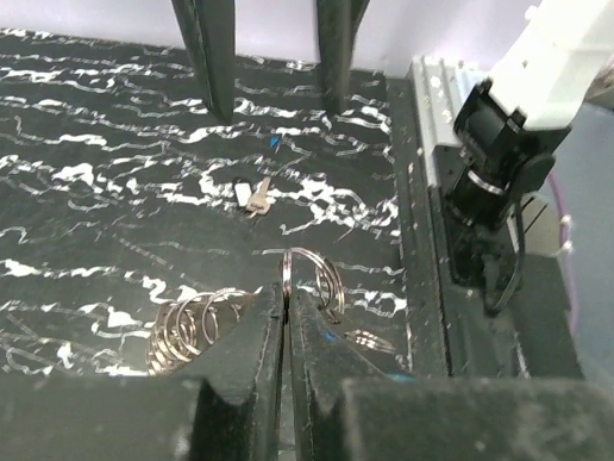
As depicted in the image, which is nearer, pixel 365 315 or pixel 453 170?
pixel 365 315

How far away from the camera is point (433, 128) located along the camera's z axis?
612 millimetres

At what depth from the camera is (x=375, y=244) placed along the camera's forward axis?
18.82 inches

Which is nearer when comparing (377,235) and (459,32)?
(377,235)

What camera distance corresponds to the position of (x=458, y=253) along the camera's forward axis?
47.7 cm

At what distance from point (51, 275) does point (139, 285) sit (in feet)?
0.264

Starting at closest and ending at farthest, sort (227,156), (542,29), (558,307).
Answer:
(542,29)
(558,307)
(227,156)

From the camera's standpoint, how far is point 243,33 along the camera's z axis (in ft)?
2.151

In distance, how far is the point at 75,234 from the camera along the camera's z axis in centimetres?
44.2

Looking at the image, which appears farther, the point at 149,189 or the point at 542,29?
the point at 149,189

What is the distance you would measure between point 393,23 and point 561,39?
1.152 ft

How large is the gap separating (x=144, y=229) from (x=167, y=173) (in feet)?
0.261

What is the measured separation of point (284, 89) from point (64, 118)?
0.902ft

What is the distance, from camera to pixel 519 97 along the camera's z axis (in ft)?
1.259

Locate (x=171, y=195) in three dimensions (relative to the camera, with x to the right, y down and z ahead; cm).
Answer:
(-14.2, -3.6, 48.6)

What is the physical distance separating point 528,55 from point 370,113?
25.9 centimetres

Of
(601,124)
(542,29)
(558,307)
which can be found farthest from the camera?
(601,124)

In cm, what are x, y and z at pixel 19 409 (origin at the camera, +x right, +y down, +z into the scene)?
(-2.0, 1.2, 3.1)

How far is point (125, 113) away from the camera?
55.8 cm

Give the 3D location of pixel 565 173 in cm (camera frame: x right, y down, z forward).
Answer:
(32.0, -7.1, 58.4)

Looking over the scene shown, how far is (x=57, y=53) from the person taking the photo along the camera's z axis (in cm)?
61.9

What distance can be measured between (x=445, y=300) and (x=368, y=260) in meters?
0.083

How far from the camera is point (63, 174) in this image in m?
0.488
